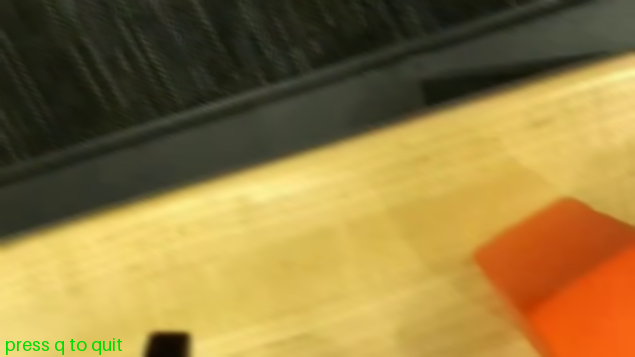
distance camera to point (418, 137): 29.4 cm
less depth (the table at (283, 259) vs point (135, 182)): The table at (283, 259)
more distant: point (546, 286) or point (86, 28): Point (86, 28)
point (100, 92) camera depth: 122.2 cm
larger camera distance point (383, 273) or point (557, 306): Point (383, 273)
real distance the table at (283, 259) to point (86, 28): 99.0 cm
